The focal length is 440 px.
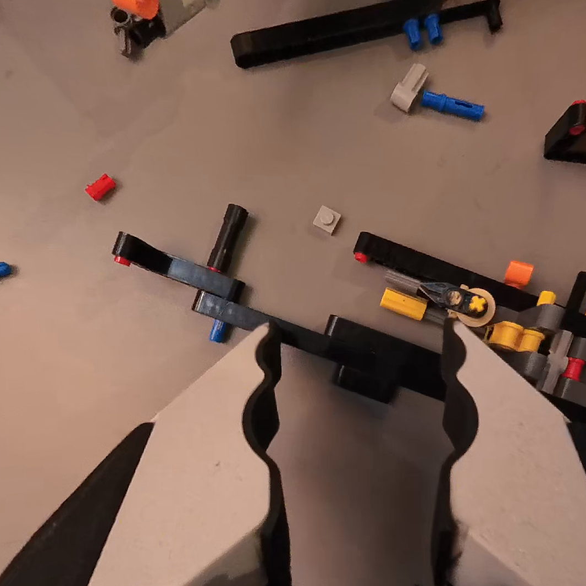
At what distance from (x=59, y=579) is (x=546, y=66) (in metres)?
0.221

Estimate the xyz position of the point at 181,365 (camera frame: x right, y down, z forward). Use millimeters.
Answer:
(-40, 30, 171)

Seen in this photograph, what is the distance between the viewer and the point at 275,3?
19.7 centimetres

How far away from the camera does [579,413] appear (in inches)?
5.72

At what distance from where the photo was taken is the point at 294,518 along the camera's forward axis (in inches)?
6.09

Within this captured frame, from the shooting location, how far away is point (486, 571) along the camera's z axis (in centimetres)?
5.5

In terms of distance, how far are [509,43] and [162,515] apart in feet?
0.676

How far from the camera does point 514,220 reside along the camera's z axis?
0.557 ft

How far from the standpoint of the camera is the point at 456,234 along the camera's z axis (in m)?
0.171

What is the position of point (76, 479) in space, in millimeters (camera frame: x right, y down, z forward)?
(-78, 70, 166)

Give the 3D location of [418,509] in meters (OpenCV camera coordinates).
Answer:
(0.048, 0.083, 0.150)

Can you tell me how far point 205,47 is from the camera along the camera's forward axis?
196 millimetres

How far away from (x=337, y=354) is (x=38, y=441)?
0.114m

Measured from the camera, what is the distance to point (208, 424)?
9.2 centimetres

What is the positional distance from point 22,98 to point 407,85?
143 millimetres

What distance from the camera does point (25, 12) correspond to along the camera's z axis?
0.205m
